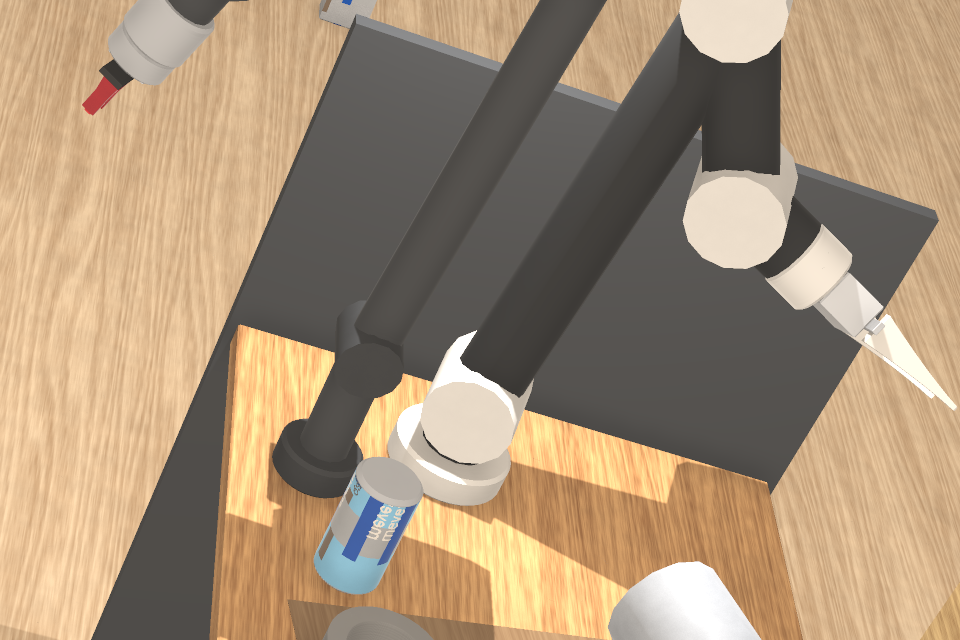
Is the can at x=368, y=525 or the spot at x=121, y=16 the nearer one? Reply in plain English. -> The can at x=368, y=525 is closer to the camera.
Tell me the distance from the camera to the spot at x=225, y=210. Reply in plain English. -> 4.23 metres.
Compare the depth of the spot at x=327, y=564 and the spot at x=8, y=415. Which is farther? Reply in plain English. -> Farther: the spot at x=8, y=415
Distance, the can at x=368, y=525 to the spot at x=409, y=1? Reply in plain English. -> About 3.18 metres, straight-line.
How far does the spot at x=458, y=446 lie from the point of view of this shot? Reply in plain English. -> The depth is 2.33 metres.
Which object has the greater depth, the spot at x=409, y=1 or the spot at x=463, y=482? Reply in plain English. -> That would be the spot at x=409, y=1.
